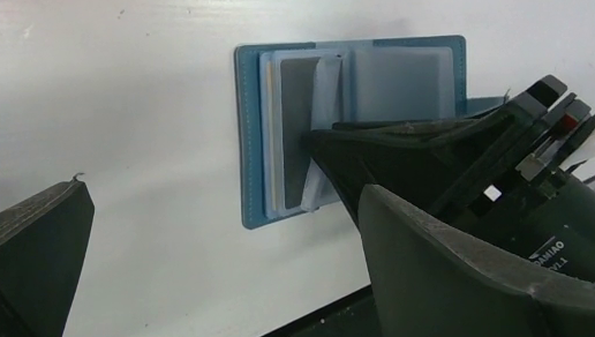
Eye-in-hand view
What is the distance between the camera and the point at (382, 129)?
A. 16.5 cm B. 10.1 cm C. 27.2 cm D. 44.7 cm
C.
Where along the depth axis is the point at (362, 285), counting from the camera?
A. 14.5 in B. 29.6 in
A.
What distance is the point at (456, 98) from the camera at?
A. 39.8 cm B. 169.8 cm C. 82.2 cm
A.
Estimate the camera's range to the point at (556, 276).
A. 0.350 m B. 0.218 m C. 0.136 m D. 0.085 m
D.
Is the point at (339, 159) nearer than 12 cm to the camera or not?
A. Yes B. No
B.
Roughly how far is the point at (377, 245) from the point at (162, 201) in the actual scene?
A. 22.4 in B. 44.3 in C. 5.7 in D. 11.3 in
C.
